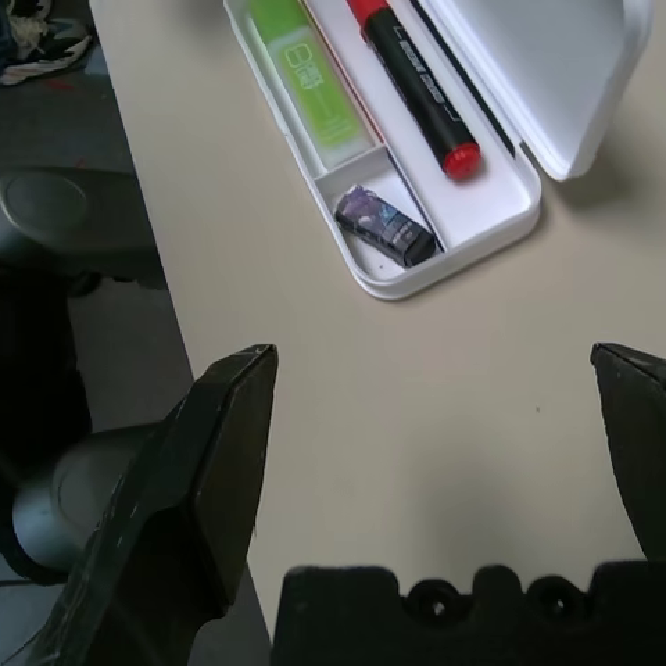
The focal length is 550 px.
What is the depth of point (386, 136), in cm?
25.4
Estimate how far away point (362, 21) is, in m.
0.27
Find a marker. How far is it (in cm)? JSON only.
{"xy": [451, 142], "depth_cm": 23.4}
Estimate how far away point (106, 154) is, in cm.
123.6
